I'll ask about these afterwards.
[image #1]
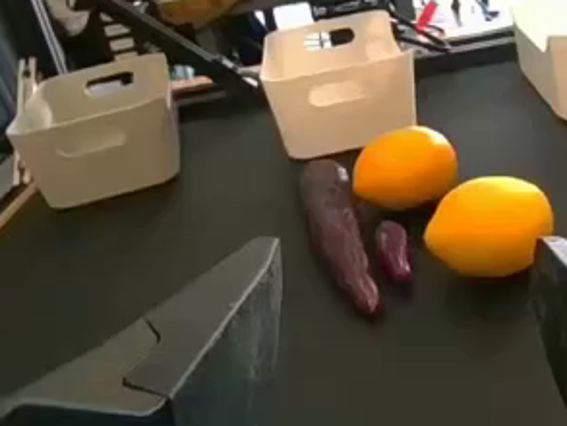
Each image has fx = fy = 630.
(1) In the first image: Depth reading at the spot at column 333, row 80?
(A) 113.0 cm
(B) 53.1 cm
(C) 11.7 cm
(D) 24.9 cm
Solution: B
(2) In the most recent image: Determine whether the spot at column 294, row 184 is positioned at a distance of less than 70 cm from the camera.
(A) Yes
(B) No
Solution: A
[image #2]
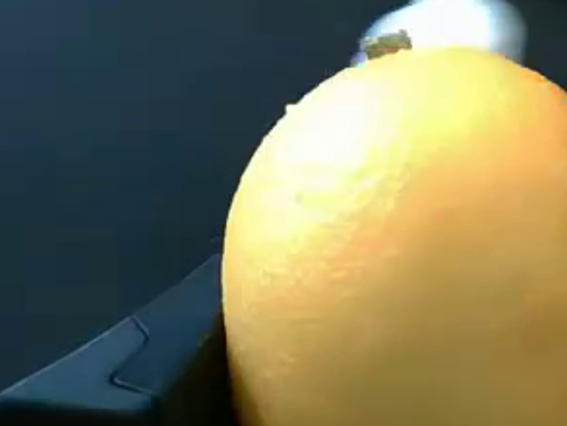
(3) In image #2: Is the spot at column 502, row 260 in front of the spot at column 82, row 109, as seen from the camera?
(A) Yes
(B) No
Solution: A
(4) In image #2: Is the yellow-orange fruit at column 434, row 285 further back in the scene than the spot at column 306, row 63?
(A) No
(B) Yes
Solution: A
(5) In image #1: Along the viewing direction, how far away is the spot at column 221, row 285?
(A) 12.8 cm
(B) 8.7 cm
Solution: B
